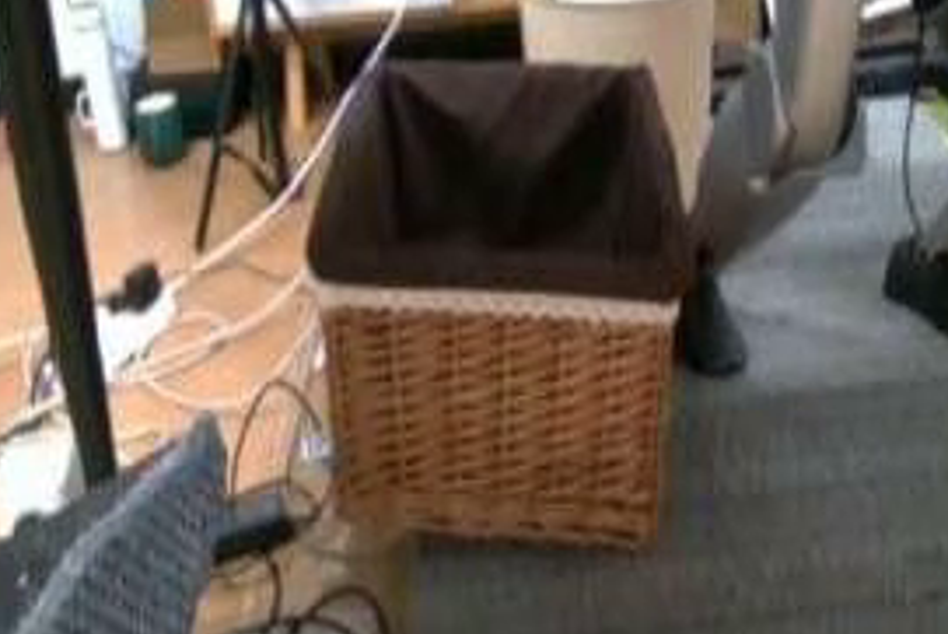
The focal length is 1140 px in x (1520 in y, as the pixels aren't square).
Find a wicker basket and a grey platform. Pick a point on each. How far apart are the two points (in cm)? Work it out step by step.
Wicker basket: pixel (498, 411), depth ≈ 96.9 cm
Grey platform: pixel (900, 516), depth ≈ 103.3 cm
Difference in the image plane ≈ 36.9 cm
Depth difference = 103.3 - 96.9 = 6.4 cm
Total distance = sqrt(difference in the image plane^2 + depth difference^2) = sqrt(36.9^2 + 6.4^2) = 37.5 cm
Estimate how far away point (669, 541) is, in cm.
103.2
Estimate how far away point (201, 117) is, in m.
2.28
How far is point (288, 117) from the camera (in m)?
2.25
